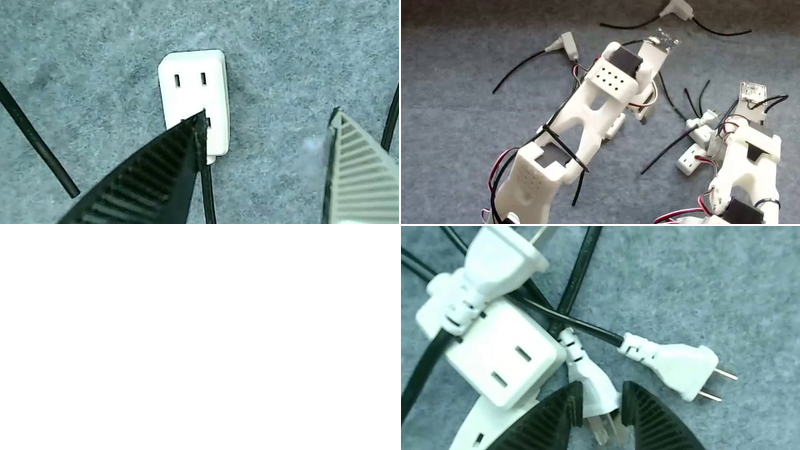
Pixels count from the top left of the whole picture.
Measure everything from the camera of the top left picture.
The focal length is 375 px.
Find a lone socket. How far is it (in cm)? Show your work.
Pixel: (195, 95)
Opposite edges: (163, 111), (228, 104)
Size in pixels = √((228 - 163)² + (111 - 104)²) = 65 px
True size ≈ 3.1 cm
Depth = focal length · true size / size in pixels = 375 · 3.1 / 65 = 17.9 cm
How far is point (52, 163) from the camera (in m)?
0.193
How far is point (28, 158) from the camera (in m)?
0.205
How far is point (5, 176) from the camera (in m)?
0.208
